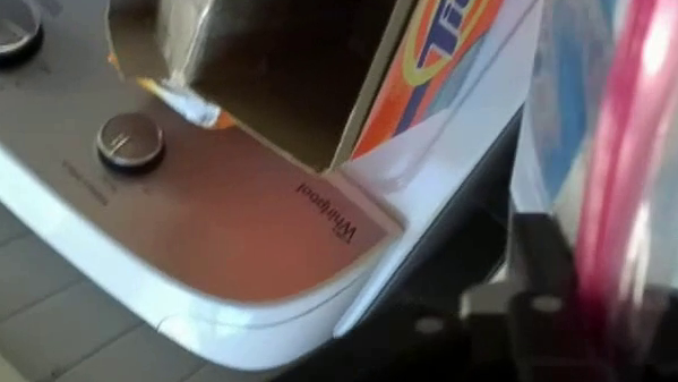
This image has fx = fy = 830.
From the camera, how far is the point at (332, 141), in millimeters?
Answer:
Roughly 530 millimeters
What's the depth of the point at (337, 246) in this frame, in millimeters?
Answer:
Roughly 689 millimeters
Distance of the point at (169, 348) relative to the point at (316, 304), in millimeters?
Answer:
Roughly 335 millimeters
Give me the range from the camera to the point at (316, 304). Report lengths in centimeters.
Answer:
Roughly 66.6 centimeters
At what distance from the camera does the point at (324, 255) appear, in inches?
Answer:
Roughly 26.9 inches
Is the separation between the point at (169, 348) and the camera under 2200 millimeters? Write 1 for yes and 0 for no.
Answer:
1
